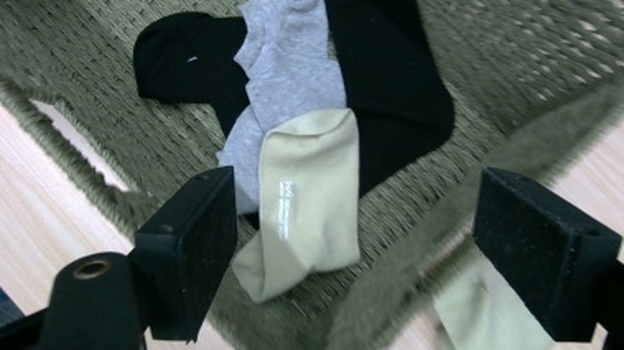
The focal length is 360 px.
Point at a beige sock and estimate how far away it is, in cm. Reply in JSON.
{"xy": [305, 242], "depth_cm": 25.7}
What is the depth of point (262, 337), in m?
0.194
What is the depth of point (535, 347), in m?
0.257
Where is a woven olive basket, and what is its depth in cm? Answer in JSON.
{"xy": [552, 48], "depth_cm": 22.7}
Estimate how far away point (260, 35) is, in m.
0.267
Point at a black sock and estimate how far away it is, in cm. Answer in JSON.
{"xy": [399, 99], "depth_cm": 27.7}
